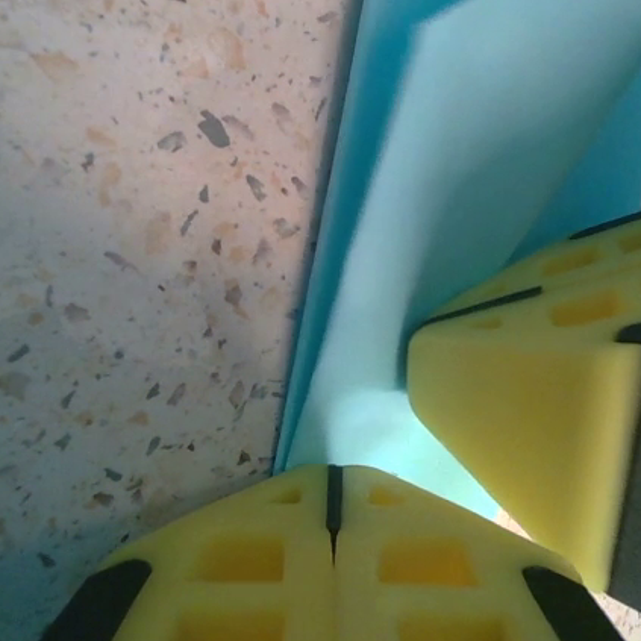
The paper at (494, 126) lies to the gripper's right.
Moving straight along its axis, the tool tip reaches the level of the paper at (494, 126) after 0.9 in.
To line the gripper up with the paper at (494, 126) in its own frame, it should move 0.9 in to the right and 2.1 in up.
